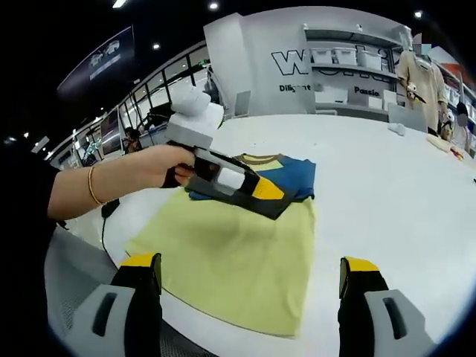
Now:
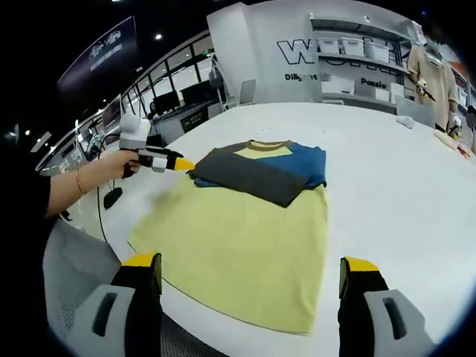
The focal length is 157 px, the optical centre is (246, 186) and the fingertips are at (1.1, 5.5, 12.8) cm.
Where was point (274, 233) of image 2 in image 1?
[263, 243]
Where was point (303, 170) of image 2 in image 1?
[293, 183]
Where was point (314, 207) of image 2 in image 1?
[302, 219]
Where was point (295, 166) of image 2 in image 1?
[286, 179]
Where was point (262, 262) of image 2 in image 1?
[252, 270]
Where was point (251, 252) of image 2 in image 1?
[242, 261]
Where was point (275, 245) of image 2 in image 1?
[264, 255]
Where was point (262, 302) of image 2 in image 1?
[251, 307]
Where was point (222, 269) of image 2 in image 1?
[214, 276]
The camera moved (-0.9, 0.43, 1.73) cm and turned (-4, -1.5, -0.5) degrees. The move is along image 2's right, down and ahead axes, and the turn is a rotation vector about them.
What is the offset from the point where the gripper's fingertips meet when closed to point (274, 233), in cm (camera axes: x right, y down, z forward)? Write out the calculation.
Match in image 1: (263, 243)
Lens distortion: small
Corrected for the turn = (263, 243) rotated by (4, 1.5, 0.5) degrees = (266, 231)
Parallax in x = 266 − 274 = -8 px, too small to triangulate
Depth ≈ 22.1 cm
Right of the camera ≈ 4.1 cm
Down from the camera ≈ 6.9 cm
From the fingertips = (right, down, depth) − fingertips = (4.1, 6.9, 22.1) − (1.1, 5.5, 12.8) = (3.0, 1.4, 9.3) cm
Between the fingers? no
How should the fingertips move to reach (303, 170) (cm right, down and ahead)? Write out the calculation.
Match in image 1: (293, 183)
Lens distortion: small
Corrected for the turn = (293, 183) rotated by (4, 1.5, 0.5) degrees = (298, 172)
Parallax in x = 298 − 303 = -5 px, too small to triangulate
Depth ≈ 31.0 cm
Right of the camera ≈ 11.8 cm
Down from the camera ≈ -3.2 cm
From the fingertips = (right, down, depth) − fingertips = (11.8, -3.2, 31.0) − (1.1, 5.5, 12.8) = (10.7, -8.7, 18.2) cm
Between the fingers? no
